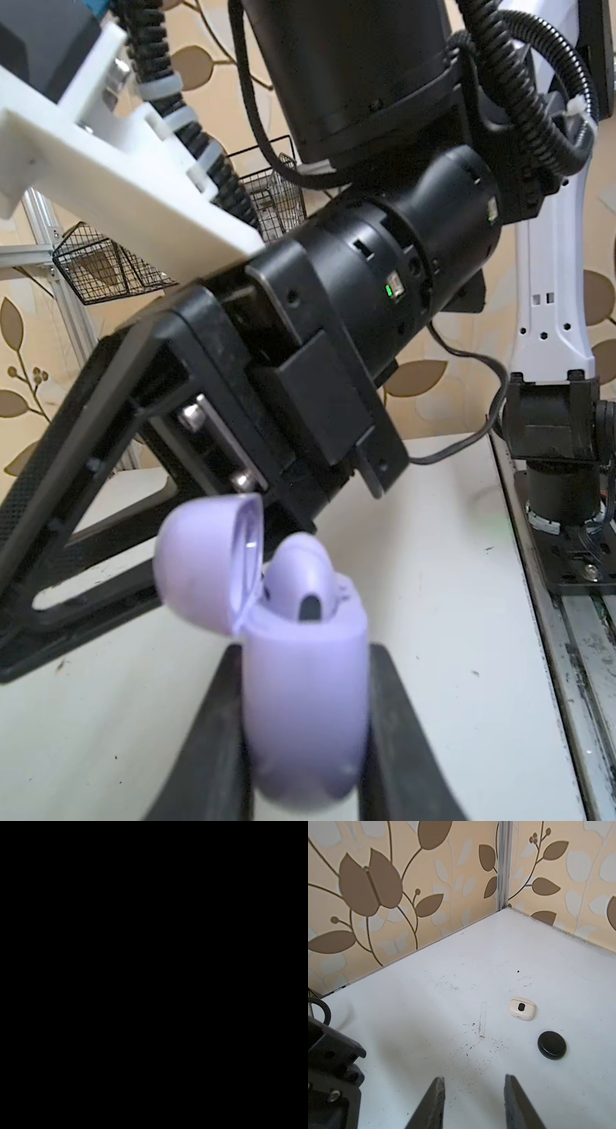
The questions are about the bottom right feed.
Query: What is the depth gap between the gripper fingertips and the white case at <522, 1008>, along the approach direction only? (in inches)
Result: Roughly 10.2 inches.
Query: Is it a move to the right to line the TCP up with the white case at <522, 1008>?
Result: yes
